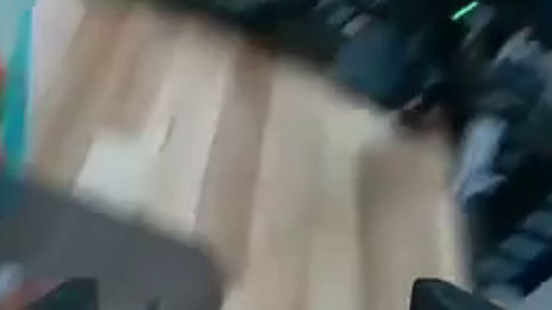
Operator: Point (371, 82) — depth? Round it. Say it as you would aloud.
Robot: fifty-one centimetres
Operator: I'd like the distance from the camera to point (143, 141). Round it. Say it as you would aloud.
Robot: fifty-four centimetres
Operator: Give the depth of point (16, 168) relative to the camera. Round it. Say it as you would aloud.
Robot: thirty-six centimetres
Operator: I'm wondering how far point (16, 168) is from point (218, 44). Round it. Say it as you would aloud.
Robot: thirty-four centimetres
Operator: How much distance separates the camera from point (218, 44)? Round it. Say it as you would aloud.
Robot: sixty-eight centimetres
